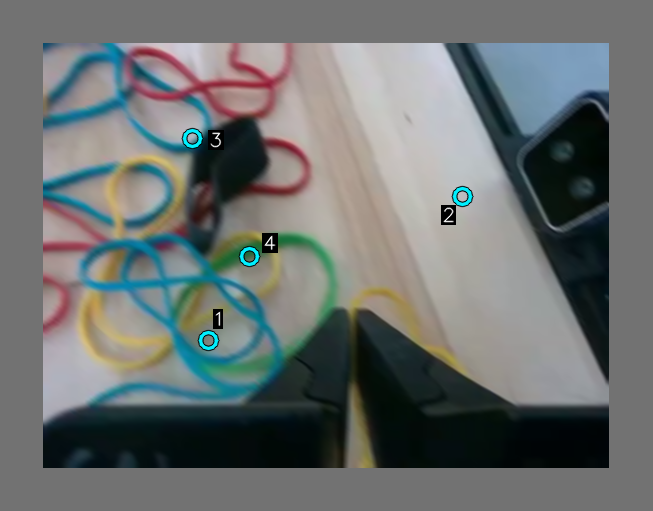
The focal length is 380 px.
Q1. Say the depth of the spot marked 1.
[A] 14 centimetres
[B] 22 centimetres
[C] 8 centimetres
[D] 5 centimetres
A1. [A] 14 centimetres

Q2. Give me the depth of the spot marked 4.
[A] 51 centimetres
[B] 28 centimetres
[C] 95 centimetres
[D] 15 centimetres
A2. [D] 15 centimetres

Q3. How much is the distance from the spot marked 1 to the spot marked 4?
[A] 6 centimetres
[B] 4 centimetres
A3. [B] 4 centimetres

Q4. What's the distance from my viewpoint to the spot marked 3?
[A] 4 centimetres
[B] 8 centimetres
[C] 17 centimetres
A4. [C] 17 centimetres

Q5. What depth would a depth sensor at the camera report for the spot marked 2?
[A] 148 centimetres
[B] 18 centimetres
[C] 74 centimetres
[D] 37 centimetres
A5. [B] 18 centimetres

